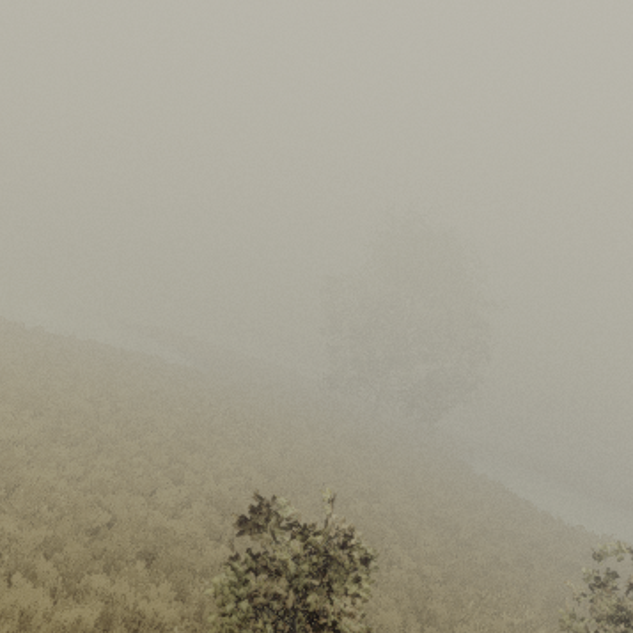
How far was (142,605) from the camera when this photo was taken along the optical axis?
1062 centimetres

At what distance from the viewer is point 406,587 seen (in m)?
17.0

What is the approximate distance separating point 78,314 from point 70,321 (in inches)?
224

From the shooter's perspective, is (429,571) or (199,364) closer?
(429,571)

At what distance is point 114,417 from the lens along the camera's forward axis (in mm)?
20980

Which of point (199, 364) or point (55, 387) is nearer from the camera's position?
point (55, 387)

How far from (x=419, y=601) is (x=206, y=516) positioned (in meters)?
5.77

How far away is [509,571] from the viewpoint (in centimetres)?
2073

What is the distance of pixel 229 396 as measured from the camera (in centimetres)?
3406

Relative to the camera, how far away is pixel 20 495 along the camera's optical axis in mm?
13297

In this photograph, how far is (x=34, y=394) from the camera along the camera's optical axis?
19839mm

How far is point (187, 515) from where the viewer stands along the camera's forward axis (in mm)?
15737

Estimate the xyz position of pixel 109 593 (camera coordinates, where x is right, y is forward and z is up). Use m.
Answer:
(-3.56, 11.03, -4.66)

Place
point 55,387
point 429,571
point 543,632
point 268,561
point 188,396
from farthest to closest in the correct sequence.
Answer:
point 188,396, point 55,387, point 429,571, point 543,632, point 268,561

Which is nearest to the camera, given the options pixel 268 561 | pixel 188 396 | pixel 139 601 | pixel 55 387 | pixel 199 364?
pixel 268 561

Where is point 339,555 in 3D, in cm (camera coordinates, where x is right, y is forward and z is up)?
(40, 987, -372)

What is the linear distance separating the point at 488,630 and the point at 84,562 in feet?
31.2

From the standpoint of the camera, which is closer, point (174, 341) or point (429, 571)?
point (429, 571)
